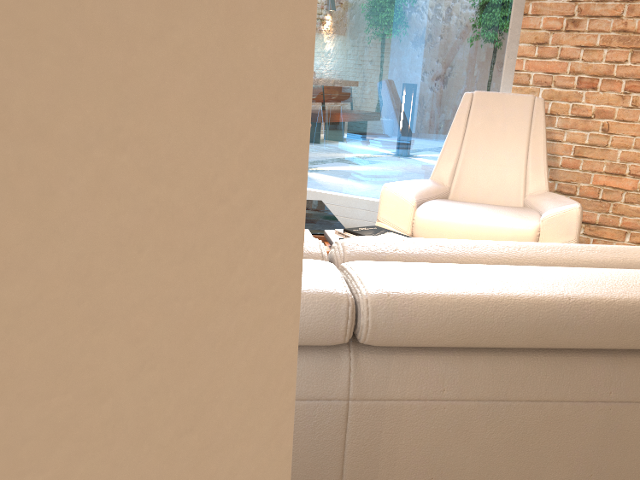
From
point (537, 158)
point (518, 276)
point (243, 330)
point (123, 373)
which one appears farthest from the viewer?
point (537, 158)

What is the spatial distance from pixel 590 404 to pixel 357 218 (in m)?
4.22

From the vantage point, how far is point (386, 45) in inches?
205

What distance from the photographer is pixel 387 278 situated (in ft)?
3.94

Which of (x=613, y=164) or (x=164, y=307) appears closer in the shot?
(x=164, y=307)

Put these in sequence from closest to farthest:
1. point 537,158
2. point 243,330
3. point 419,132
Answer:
point 243,330
point 537,158
point 419,132

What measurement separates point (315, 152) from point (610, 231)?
7.06ft

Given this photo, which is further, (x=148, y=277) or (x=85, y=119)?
(x=148, y=277)

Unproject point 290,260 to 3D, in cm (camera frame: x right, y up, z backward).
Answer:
(-3, -2, -69)

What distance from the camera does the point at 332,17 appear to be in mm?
5387

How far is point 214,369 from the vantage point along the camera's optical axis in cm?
62

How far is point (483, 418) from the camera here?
121 centimetres

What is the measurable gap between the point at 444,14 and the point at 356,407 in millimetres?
4202

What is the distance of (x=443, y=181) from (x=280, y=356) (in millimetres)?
3773

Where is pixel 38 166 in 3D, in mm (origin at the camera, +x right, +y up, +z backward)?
(-161, 41, -446)

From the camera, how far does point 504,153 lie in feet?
14.2

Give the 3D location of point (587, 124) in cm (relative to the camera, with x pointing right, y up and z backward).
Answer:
(154, 65, -449)

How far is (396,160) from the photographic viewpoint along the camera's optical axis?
5277 mm

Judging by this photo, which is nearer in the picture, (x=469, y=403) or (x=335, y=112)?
(x=469, y=403)

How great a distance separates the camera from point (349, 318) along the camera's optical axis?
1.13 m

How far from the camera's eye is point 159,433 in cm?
57

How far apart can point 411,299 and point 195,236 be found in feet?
2.06

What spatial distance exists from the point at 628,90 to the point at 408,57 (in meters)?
1.42
